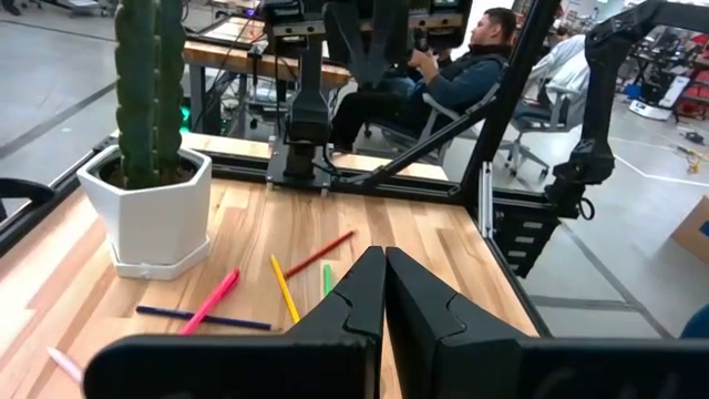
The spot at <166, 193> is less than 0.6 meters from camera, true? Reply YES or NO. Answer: YES
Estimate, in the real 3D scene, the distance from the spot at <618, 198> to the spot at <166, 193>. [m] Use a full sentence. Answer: The actual distance between the spot at <618, 198> and the spot at <166, 193> is close to 3.84 meters.
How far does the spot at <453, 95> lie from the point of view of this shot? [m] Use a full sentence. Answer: The camera is separated from the spot at <453, 95> by 2.08 meters.
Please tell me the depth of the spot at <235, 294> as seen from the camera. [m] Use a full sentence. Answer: The spot at <235, 294> sits 0.48 meters from the camera.
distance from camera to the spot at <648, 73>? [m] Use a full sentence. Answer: From where the picture was taken, the spot at <648, 73> is about 4.71 meters away.
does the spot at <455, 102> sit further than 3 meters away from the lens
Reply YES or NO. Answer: NO
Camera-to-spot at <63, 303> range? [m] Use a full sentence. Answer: Judging by eye, the spot at <63, 303> is 0.42 meters from the camera.
